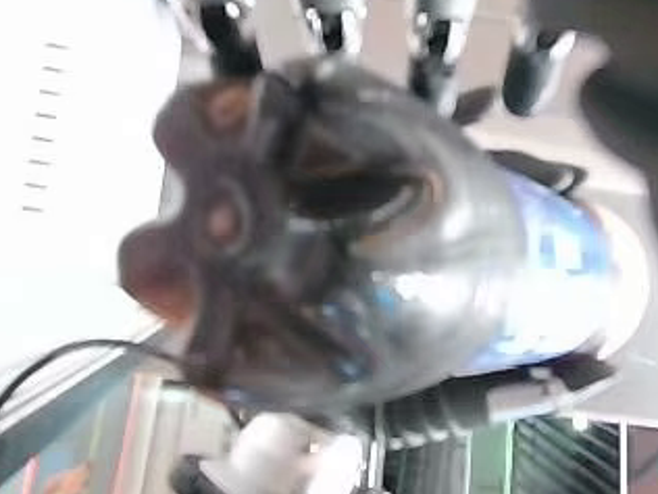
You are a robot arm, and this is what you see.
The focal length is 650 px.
i need the depth for the point at column 240, row 55
Use inches. No need to be exact. Say it as you would aloud.
six inches

How far does the camera sit from the point at column 302, row 355 (inches)? No need to be exact. Say it as you would aloud.
four inches

Which is further into the scene, the point at column 613, row 53 or the point at column 203, row 34?
the point at column 203, row 34

the depth at the point at column 490, row 267 (inches)? No need to be exact. Say it as you would aloud.
four inches

The point at column 625, row 57 nearer to the lens than the point at column 442, row 347? Write 1 for yes and 0 for no.
1

how far apart the point at column 203, row 34 and the point at column 613, row 53
Use inches. No need to be exact. Say it as you would aloud.
four inches

